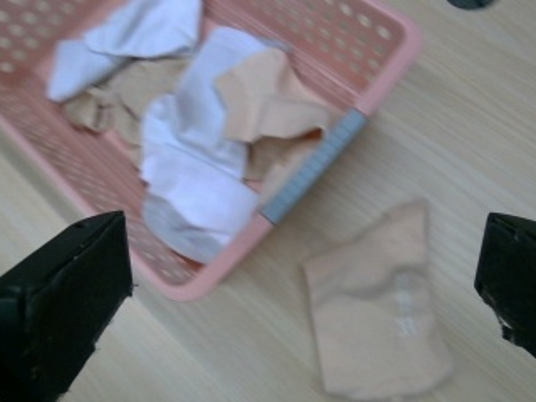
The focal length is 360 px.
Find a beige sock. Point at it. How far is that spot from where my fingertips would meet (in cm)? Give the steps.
Where the fingertips would meet: pixel (297, 228), depth ≈ 11.2 cm
Beige sock: pixel (384, 355), depth ≈ 24.6 cm
Forward = object depth - fingertip depth = 24.6 - 11.2 = 13.4 cm
Right of the fingertips ≈ 7.0 cm
Down from the fingertips ≈ 9.6 cm
Straight-line distance = √(forward² + right² + down²) = √(13.4² + 7.0² + 9.6²) = 17.9 cm
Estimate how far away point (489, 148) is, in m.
0.273
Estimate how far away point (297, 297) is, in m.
0.263
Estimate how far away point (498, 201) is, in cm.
26.3
